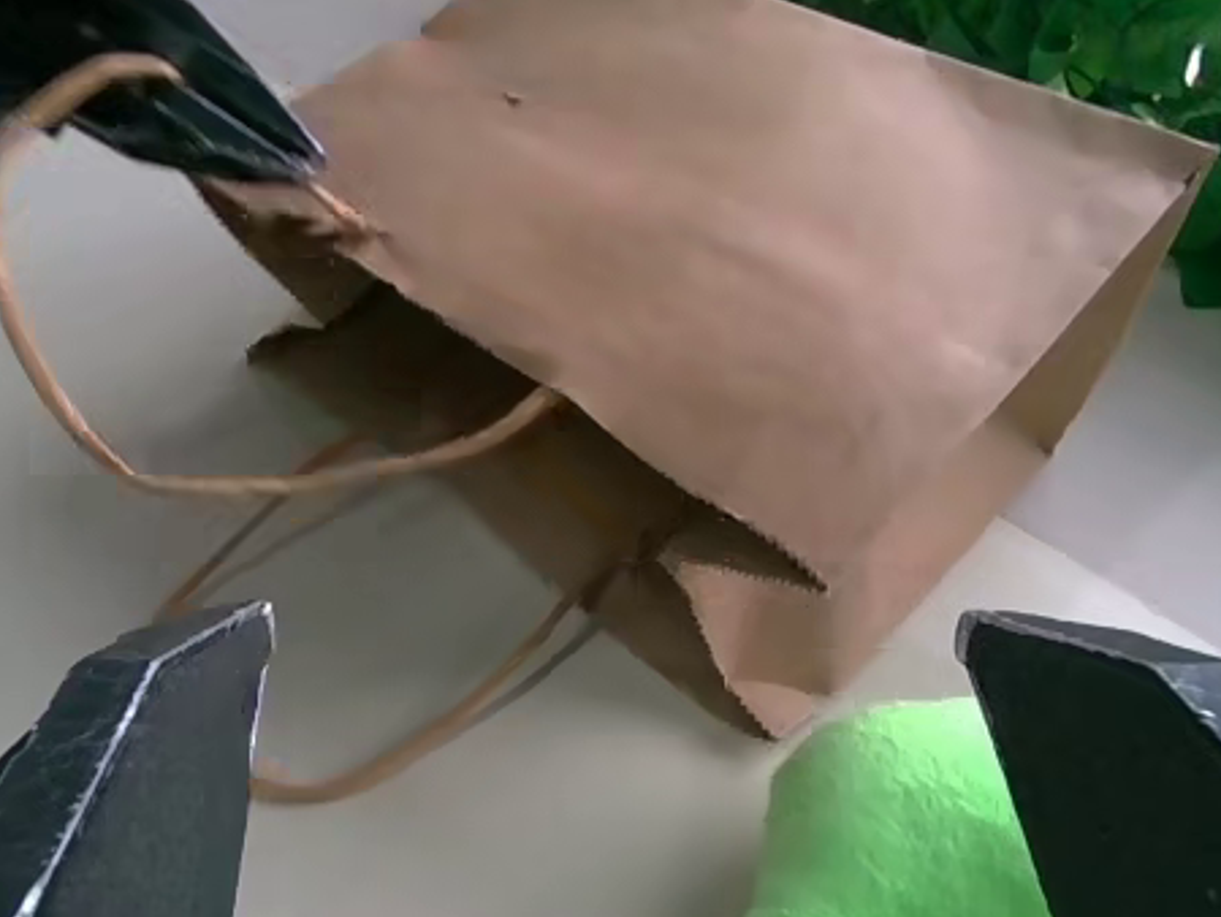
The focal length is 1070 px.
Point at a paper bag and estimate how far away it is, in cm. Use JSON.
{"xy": [826, 272], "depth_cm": 24.1}
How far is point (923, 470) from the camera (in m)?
0.210
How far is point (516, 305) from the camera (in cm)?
25.4
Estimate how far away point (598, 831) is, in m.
0.223
